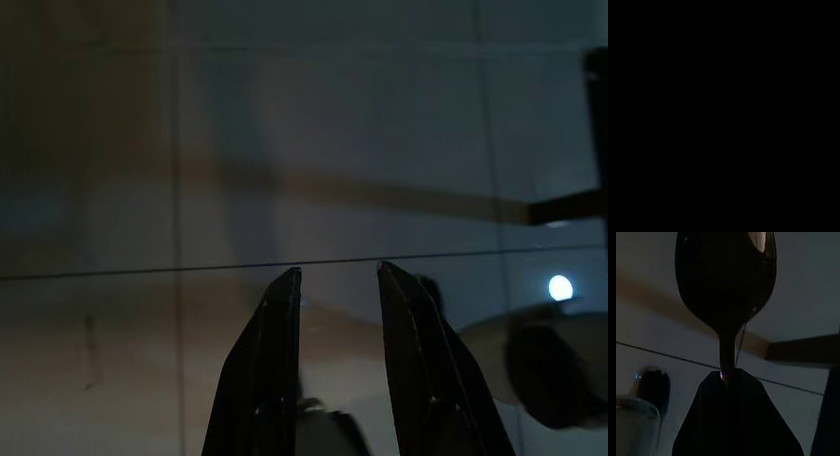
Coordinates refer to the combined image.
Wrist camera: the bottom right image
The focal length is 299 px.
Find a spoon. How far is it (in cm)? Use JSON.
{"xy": [726, 247], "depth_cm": 10.7}
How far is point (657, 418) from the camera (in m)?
0.386
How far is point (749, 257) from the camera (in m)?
0.108
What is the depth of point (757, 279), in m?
0.109
